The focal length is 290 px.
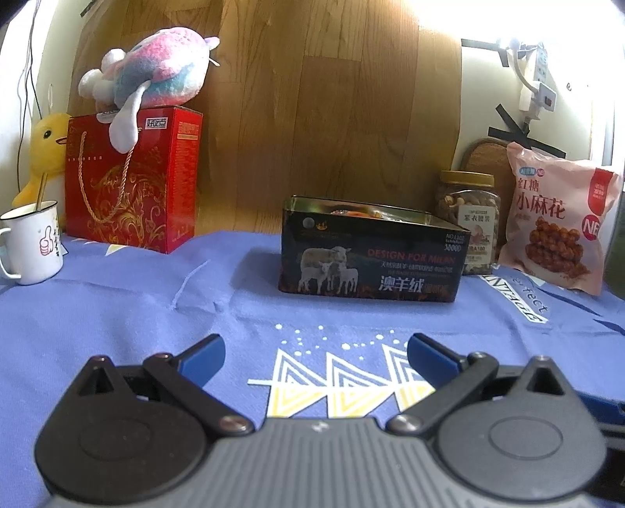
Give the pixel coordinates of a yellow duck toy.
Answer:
(45, 152)

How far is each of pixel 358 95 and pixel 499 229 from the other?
34.4 cm

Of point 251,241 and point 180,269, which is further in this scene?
point 251,241

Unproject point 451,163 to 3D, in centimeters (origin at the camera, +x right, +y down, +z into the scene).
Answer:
(22.1, -17.6, 43.3)

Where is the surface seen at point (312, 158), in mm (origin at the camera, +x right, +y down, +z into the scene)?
(-12, -172, 433)

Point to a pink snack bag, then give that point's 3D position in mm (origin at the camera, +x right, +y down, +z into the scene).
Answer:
(559, 219), at (390, -80, 352)

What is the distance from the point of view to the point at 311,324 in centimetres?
23.7

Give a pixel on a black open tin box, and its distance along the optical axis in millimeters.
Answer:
(369, 254), 283 millimeters

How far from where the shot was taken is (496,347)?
221 mm

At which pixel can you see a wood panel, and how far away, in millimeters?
[313,98], 392 millimeters

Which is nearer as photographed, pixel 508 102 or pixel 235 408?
pixel 235 408

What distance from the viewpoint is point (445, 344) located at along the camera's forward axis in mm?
224

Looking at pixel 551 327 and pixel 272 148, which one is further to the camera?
pixel 272 148

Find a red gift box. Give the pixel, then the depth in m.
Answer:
(133, 180), 0.313 m

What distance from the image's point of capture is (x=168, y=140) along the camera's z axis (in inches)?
11.82

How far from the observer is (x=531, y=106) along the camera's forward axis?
364 millimetres

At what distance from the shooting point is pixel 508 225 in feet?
1.48

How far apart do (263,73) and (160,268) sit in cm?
32.8

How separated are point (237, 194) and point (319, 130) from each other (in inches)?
6.53

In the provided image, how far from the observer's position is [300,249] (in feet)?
0.91

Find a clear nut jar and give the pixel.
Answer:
(469, 219)

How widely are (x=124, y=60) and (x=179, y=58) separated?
3.25 inches

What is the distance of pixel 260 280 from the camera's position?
307 mm
